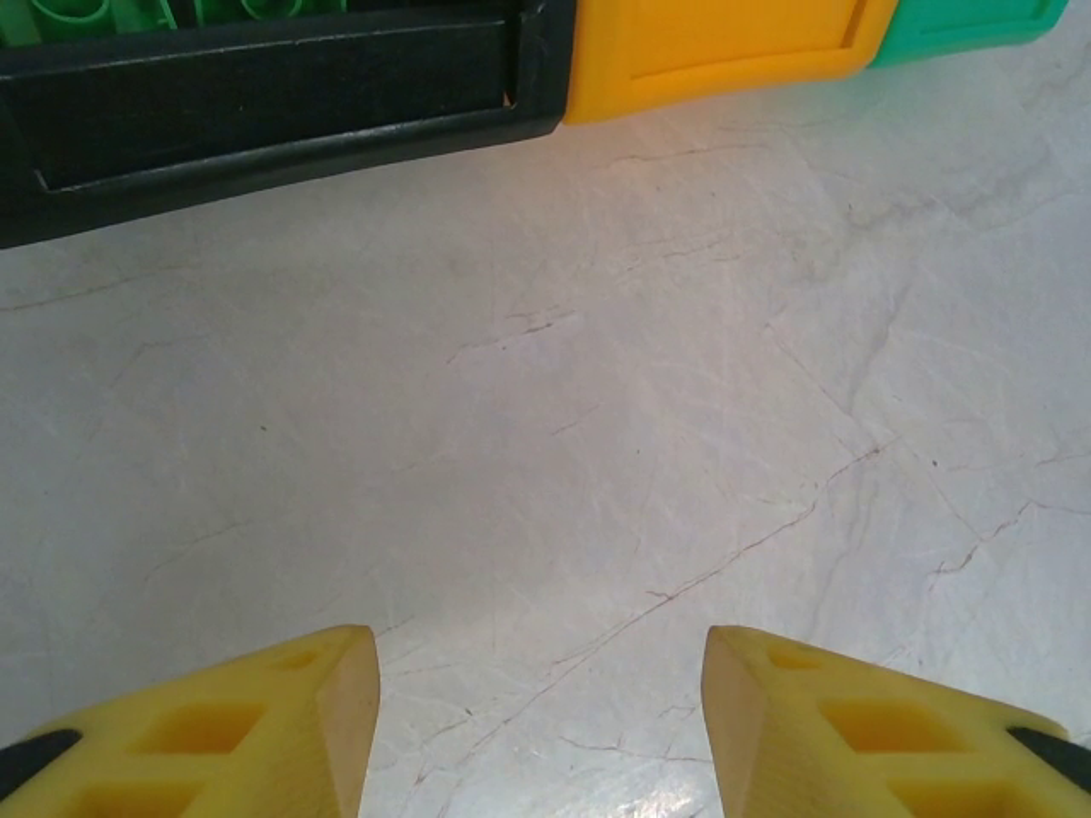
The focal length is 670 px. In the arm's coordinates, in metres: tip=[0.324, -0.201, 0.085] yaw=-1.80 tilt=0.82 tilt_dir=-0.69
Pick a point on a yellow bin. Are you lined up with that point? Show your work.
Yellow bin: at (645, 51)
Going straight down, the gripper lands at: (413, 636)
Offset right in the image ≈ 0.038 m
Offset up in the image ≈ 0.134 m
Image right, in the arm's axes = (cos(yaw), sin(yaw)) = (cos(-1.80), sin(-1.80)) = (-0.227, -0.974)
Image up, in the arm's axes = (-sin(yaw), cos(yaw)) = (0.974, -0.227)
Move = offset right × image right + offset up × image up = 0.038 × (-0.227, -0.974) + 0.134 × (0.974, -0.227) = (0.122, -0.067) m
New position = tip + move = (0.324, -0.201) + (0.122, -0.067) = (0.446, -0.268) m
Distance to move = √(0.122² + (-0.067)²) = 0.139 m
Lined up (within 0.02 m)? 0.139 ≥ 0.02, so no
